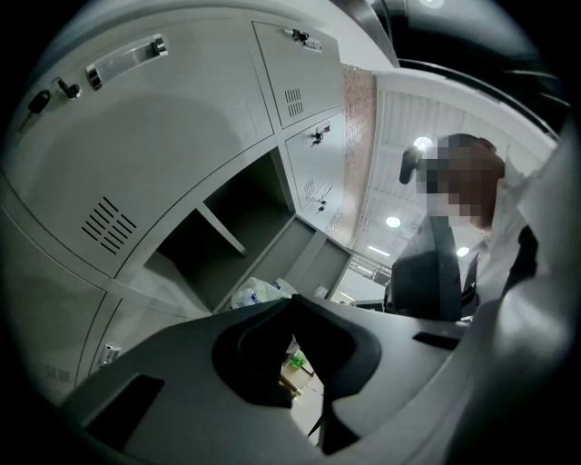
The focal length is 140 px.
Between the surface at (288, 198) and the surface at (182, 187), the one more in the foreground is the surface at (182, 187).
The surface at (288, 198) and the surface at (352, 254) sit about 29.9 cm from each other.
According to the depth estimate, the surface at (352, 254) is 45.9 cm from the camera.
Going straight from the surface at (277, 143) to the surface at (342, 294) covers 561.8 cm.
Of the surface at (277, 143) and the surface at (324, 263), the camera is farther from the surface at (324, 263).
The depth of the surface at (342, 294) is 483.1 cm.
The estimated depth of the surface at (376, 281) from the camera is 437.7 cm.
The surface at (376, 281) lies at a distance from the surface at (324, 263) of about 520.4 cm.
